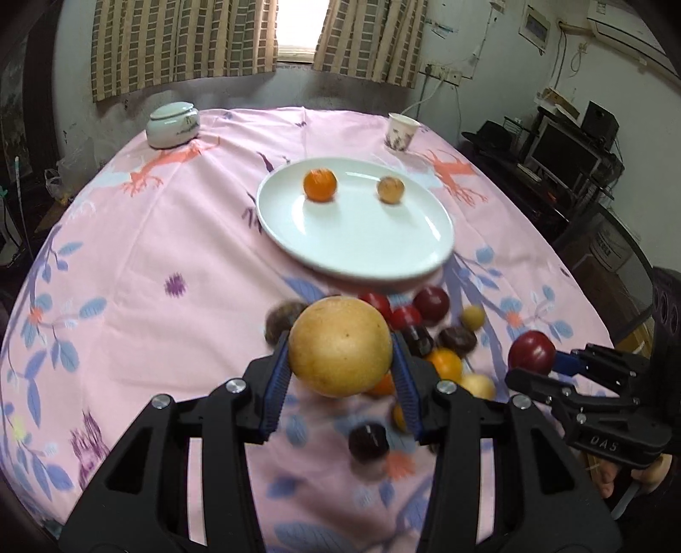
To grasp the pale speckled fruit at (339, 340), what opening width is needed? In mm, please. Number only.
45
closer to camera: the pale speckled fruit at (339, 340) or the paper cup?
pale speckled fruit
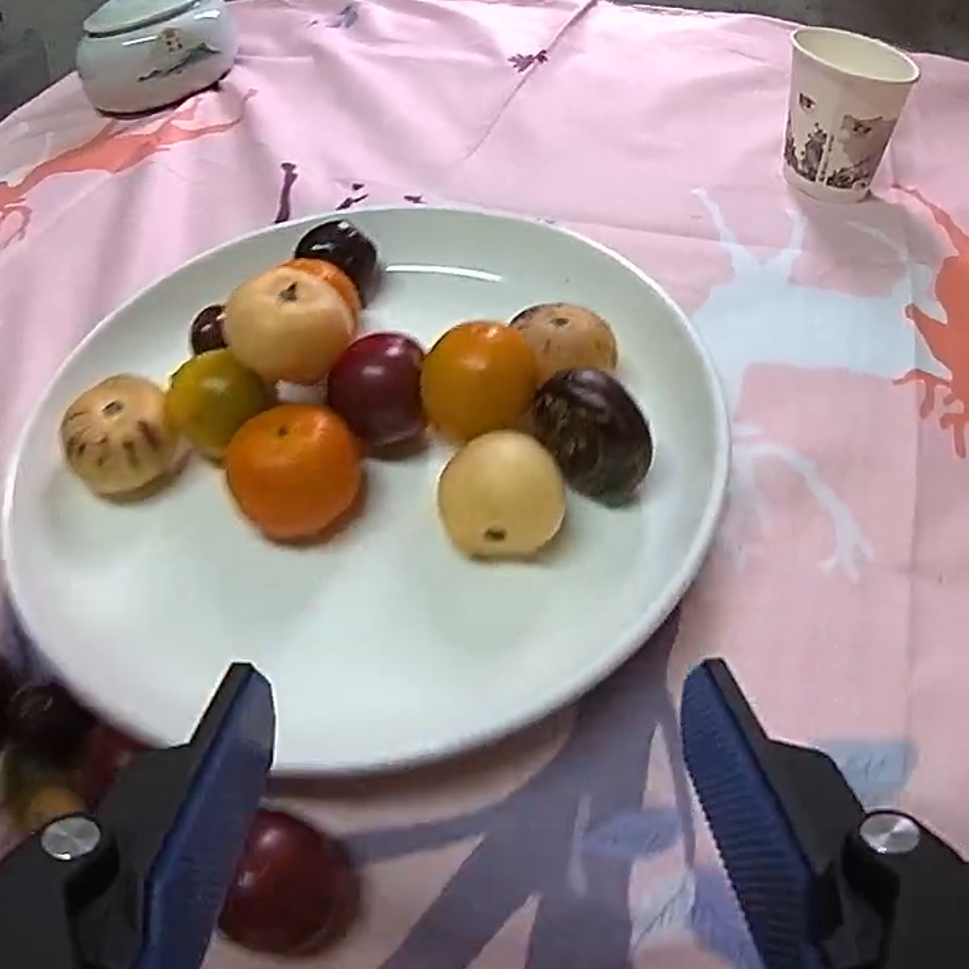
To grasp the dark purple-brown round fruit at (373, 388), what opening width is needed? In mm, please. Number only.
32
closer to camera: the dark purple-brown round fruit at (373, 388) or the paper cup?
dark purple-brown round fruit
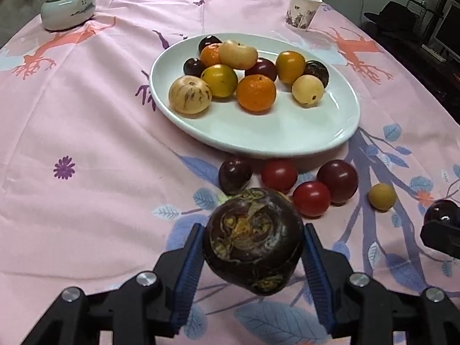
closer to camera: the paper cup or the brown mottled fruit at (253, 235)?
brown mottled fruit
